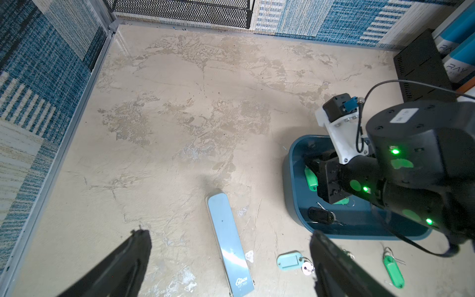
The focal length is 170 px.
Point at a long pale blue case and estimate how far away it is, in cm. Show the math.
Pixel: (229, 243)
Edges: (219, 248), (240, 242)
Size in the image = sqrt((240 - 219)^2 + (248 - 242)^2) = 22 px
True size ≈ 3.2 cm
Depth = focal length * true size / size in the image = 170 * 3.2 / 22 = 24.7 cm
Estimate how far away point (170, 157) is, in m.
0.347
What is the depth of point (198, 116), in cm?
38.6
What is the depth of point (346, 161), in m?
0.238
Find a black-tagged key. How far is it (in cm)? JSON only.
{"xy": [321, 214], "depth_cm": 32.3}
